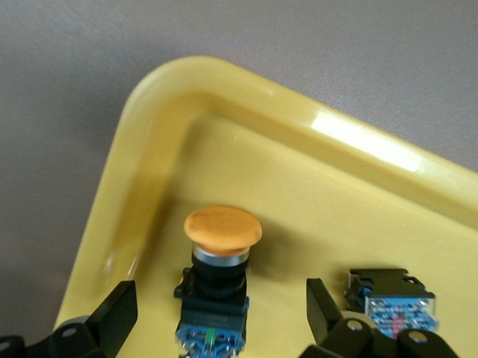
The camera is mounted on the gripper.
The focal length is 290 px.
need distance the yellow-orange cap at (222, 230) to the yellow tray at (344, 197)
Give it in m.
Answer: 0.071 meters
